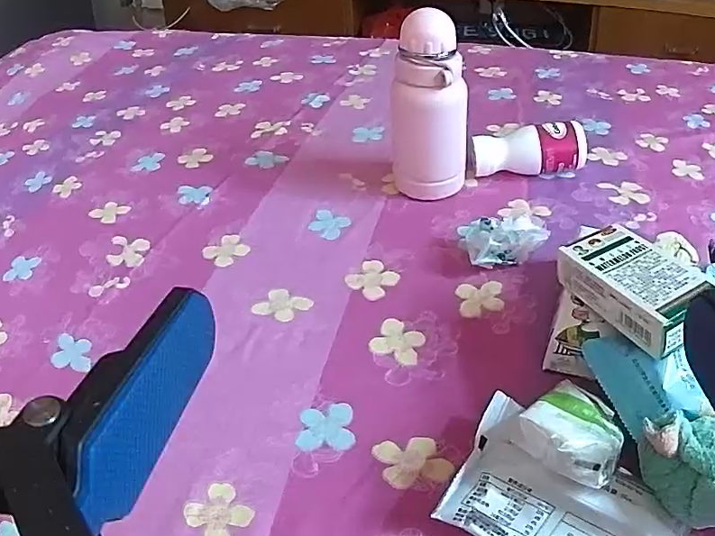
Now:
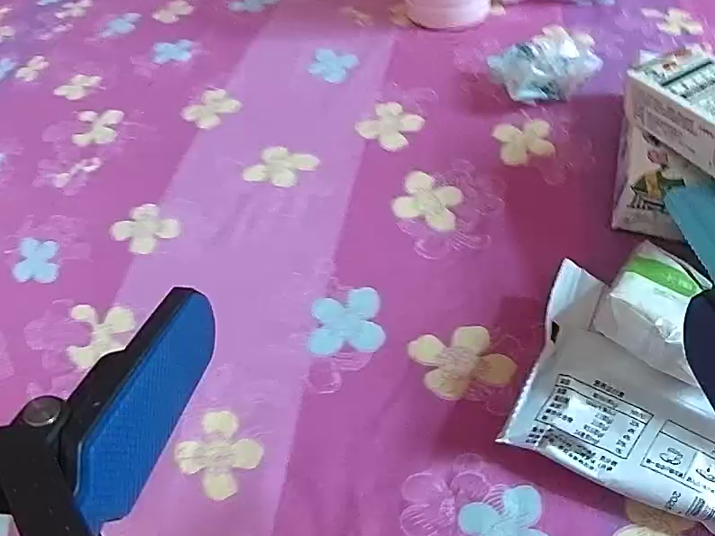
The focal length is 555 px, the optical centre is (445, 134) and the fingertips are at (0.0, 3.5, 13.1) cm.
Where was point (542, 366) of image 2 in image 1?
[469, 465]
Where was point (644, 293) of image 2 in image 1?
[548, 416]
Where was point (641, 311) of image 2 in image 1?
[541, 428]
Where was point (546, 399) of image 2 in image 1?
[470, 489]
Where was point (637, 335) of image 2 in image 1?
[538, 445]
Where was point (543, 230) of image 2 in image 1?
[487, 368]
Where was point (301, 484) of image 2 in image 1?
out of view
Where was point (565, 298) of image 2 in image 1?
[494, 419]
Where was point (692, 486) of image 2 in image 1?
out of view
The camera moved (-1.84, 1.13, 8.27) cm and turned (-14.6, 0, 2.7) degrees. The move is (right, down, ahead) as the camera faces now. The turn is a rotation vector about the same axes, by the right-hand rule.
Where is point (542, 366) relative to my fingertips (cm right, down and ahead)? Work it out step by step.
In image 1: (469, 465)
Lens distortion: too large to triangulate
Depth by eye ≈ 19.7 cm
Right of the camera ≈ 3.7 cm
Down from the camera ≈ 8.9 cm
From the fingertips = (right, down, depth) - fingertips = (3.7, 8.9, 19.7) - (0.0, 3.5, 13.1) = (3.7, 5.4, 6.6) cm
Between the fingers? no
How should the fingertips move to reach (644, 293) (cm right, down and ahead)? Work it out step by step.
In image 1: (548, 416)
Lens distortion: large, but it mostly cancels out here
Without the rotation = (548, 416) rotated by (14.6, 0, -2.7) degrees = (548, 251)
Disparity in x = 548 - 644 = -96 px
Pixels from centre = 548 - 445 = 103 px
Depth = (focal length · move right - pixels from centre · move ahead) / disparity = (555 · (-1.84) - 103 · 8.27) / (-96) = (-1021.2 - 851.81) / (-96) = -1873.01 / (-96) = 19.5 cm
Right of the camera ≈ 7.6 cm
Down from the camera ≈ 6.0 cm
From the fingertips = (right, down, depth) - fingertips = (7.6, 6.0, 19.5) - (0.0, 3.5, 13.1) = (7.6, 2.5, 6.4) cm
Between the fingers? no
